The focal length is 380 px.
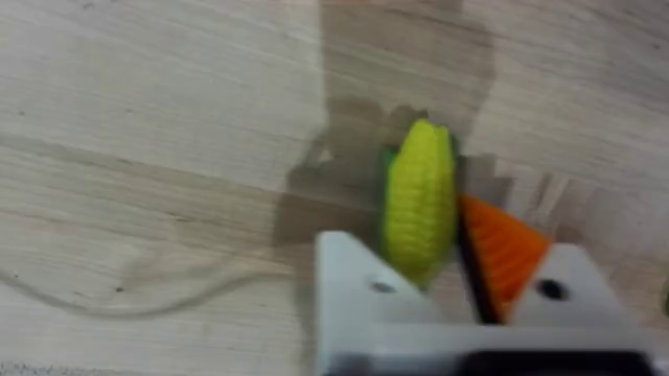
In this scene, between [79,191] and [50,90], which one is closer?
[50,90]

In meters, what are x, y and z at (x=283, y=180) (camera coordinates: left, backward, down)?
(0.023, -0.183, -0.006)

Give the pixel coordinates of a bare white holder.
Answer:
[360,287]

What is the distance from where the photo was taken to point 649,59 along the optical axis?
0.18 meters

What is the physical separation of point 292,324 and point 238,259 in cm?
5.9

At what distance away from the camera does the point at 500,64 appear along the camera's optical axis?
173 millimetres

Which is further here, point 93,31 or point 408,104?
point 408,104

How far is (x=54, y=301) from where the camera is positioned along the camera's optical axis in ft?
0.64

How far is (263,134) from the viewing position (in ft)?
0.56

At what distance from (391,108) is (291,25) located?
0.06 m

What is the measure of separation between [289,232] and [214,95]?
77mm

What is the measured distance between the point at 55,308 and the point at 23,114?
0.10 m

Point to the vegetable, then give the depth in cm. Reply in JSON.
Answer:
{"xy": [419, 198], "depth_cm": 17.8}

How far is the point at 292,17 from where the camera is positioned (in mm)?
151

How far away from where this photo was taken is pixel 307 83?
164 mm

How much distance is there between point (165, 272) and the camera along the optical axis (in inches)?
7.79

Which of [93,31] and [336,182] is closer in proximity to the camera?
[93,31]

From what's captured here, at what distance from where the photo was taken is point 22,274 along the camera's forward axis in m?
0.19

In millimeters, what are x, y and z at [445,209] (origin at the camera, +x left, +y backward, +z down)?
(-54, -178, 8)
